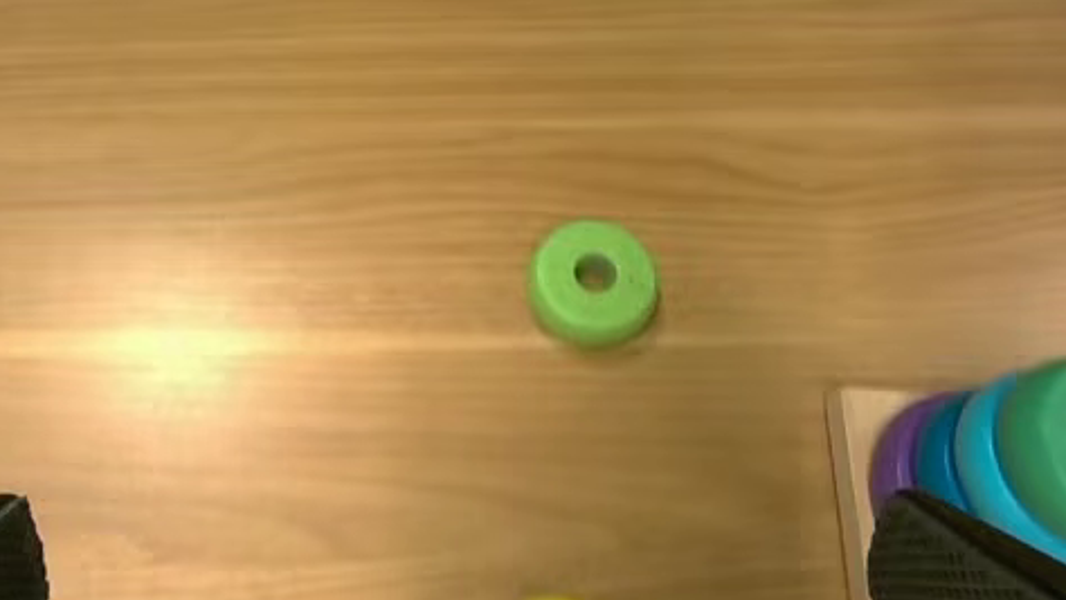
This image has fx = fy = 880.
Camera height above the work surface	33.0 cm
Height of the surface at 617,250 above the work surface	1.9 cm
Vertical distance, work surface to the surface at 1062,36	0.0 cm
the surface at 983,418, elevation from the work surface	7.7 cm
